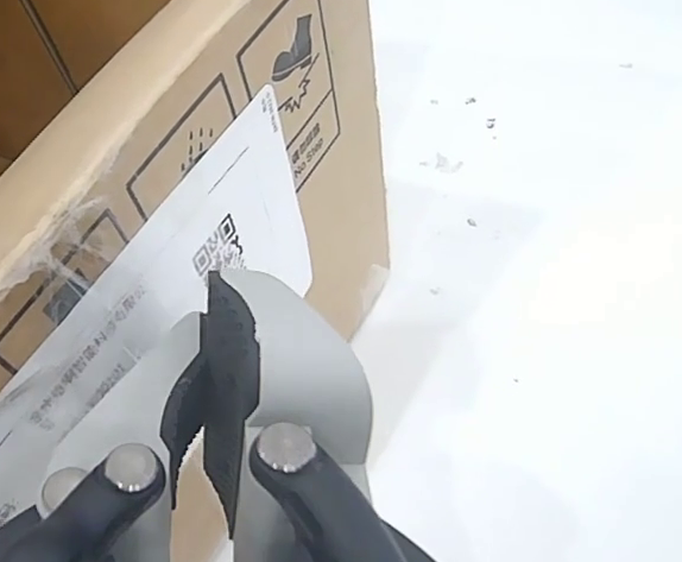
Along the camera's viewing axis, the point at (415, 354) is 24.5 cm out.
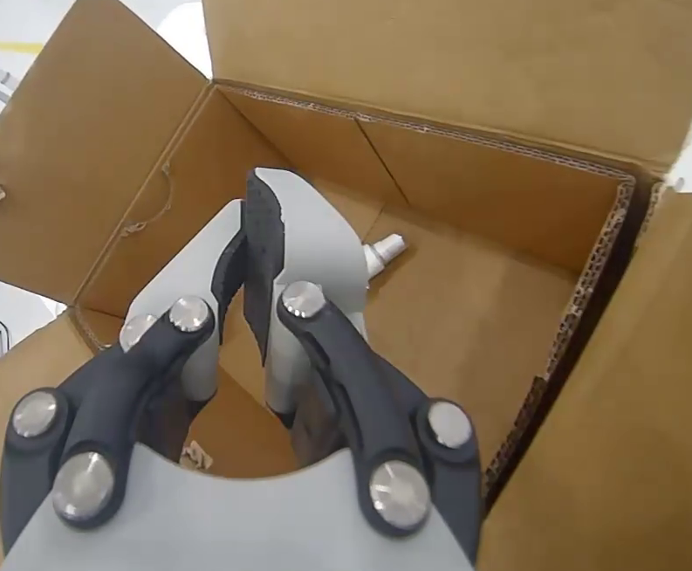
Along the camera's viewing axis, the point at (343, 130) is 28.2 cm out.
